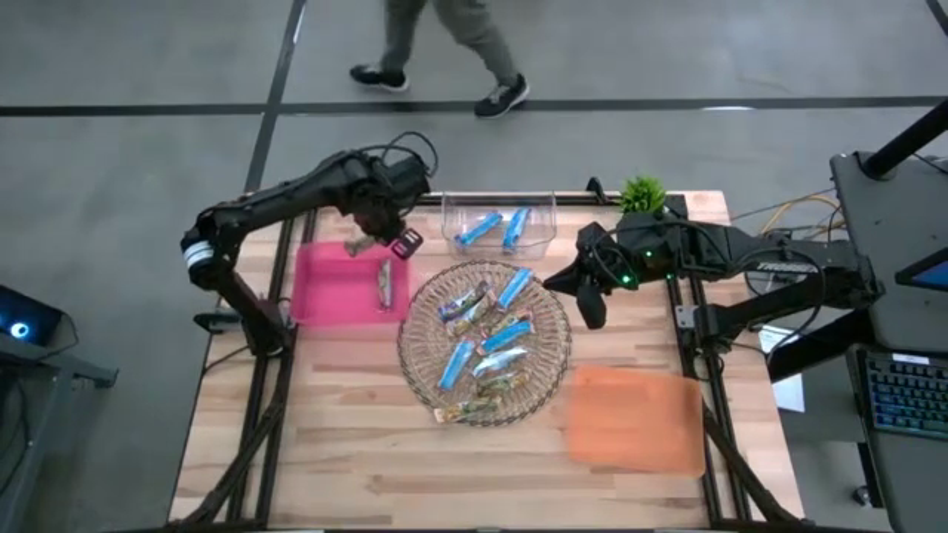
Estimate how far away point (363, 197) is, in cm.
70.9
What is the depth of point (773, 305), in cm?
80.1
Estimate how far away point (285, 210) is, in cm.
67.5
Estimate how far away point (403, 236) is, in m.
0.854
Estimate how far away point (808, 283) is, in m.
0.755
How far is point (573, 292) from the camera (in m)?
0.750
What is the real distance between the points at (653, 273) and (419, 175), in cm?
38.9
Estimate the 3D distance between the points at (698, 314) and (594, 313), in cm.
37.3
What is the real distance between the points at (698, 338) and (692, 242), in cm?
33.8
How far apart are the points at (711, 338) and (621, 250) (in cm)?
33.6
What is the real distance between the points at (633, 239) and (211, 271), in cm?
58.6
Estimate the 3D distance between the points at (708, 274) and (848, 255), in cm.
19.9
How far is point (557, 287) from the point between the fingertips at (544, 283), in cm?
2.6
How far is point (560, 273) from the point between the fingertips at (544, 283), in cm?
3.4
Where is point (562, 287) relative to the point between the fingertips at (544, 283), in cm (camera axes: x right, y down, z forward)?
2.5, 0.6, -2.3
